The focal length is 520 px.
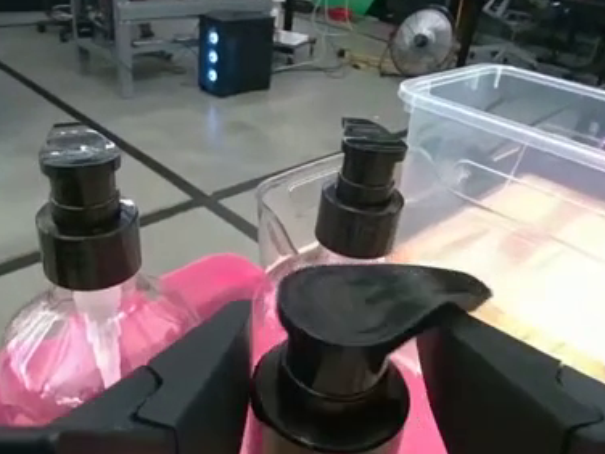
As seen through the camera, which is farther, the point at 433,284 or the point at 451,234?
the point at 451,234

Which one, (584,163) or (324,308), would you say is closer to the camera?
(324,308)

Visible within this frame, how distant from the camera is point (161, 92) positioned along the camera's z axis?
3378 mm

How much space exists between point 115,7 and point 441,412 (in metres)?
3.319

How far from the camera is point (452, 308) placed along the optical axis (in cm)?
9.5

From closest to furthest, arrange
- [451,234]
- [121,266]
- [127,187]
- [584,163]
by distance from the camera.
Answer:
[121,266]
[584,163]
[451,234]
[127,187]

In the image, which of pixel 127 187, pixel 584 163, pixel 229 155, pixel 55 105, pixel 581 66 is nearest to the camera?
pixel 584 163

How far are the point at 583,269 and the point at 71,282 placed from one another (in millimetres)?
331

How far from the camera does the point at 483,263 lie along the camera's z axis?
418 mm

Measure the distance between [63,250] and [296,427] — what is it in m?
0.100

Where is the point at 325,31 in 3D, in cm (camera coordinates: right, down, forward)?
(22.3, -190.1, 509.9)

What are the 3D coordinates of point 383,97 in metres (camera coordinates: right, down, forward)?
(0.577, -0.924, 3.749)

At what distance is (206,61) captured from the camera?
3.395 metres

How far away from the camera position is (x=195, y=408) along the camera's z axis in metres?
0.064

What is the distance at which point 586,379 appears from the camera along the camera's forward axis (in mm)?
71

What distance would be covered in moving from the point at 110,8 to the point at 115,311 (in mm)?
3454

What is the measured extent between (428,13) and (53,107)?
2679mm

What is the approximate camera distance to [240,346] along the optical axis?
87 millimetres

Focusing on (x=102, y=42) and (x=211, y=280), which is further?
(x=102, y=42)

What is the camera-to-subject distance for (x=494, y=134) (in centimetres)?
36.2

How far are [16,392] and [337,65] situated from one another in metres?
4.389

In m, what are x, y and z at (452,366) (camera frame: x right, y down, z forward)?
(0.025, 0.024, 0.088)

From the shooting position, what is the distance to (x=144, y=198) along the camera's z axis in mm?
2198
